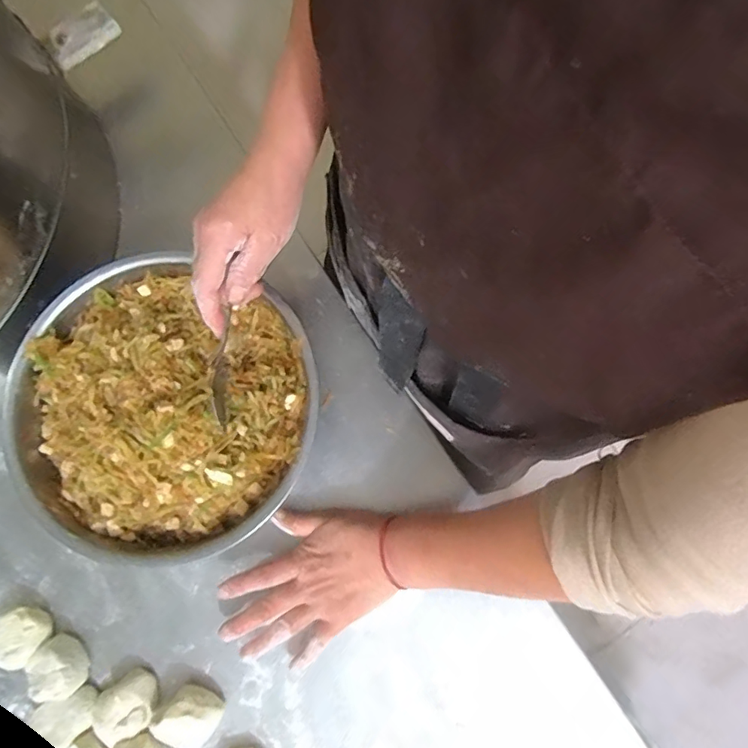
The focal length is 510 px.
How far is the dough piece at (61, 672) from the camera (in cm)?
44.4
